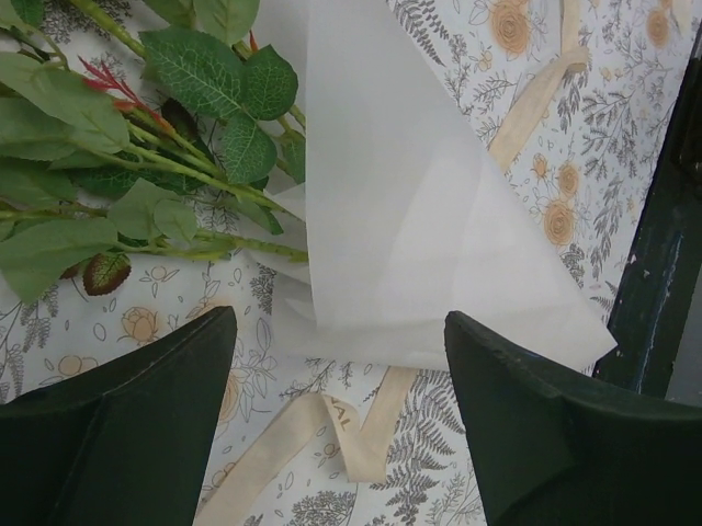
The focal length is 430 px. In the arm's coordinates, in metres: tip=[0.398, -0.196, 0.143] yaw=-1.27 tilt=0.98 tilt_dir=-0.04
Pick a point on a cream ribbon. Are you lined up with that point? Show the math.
Cream ribbon: pixel (364, 444)
Where the gripper would land if lowered straight down: (248, 299)
Gap right in the image: about 0.078 m
Gap up in the image: about -0.099 m
Image right, in the arm's axes = (cos(yaw), sin(yaw)) = (cos(-1.27), sin(-1.27)) = (0.296, -0.955)
Image up, in the arm's axes = (-sin(yaw), cos(yaw)) = (0.955, 0.296)
Move = gap right * image right + gap up * image up = 0.078 * (0.296, -0.955) + (-0.099) * (0.955, 0.296) = (-0.071, -0.104) m
New position = tip + move = (0.398, -0.196) + (-0.071, -0.104) = (0.327, -0.300) m
Distance to move = sqrt((-0.071)^2 + (-0.104)^2) = 0.126 m
Lined up (within 0.02 m)? 0.126 >= 0.02, so no
